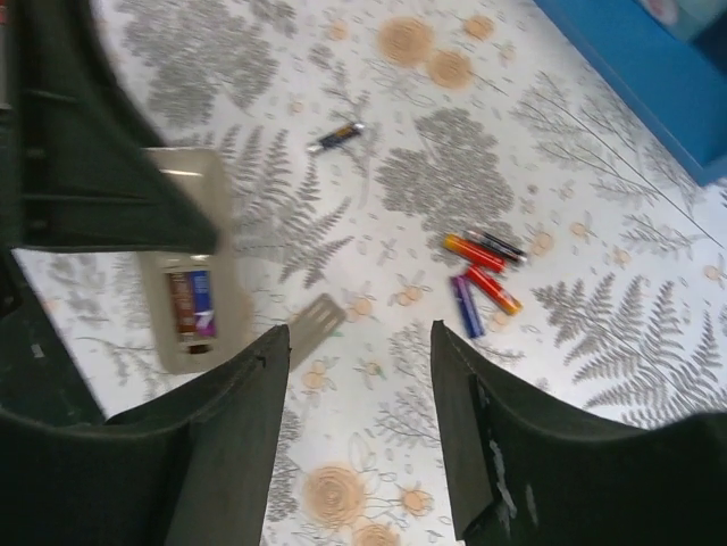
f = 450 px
What's the distance to point [256, 247] from the camera position?
a) 204 millimeters
b) 322 millimeters
b) 322 millimeters
What's the camera's distance to point [567, 58]?
a) 315 millimeters
b) 553 millimeters
a) 315 millimeters
Give the depth of point [70, 174] relative to the camera.
a) 93 millimeters
b) 179 millimeters
c) 48 millimeters
b) 179 millimeters
Give me the range from the camera to point [122, 207].
a) 347 millimeters
b) 626 millimeters
c) 193 millimeters
c) 193 millimeters
Kindly provide the distance between point [122, 207] and point [70, 174].
22 millimeters.
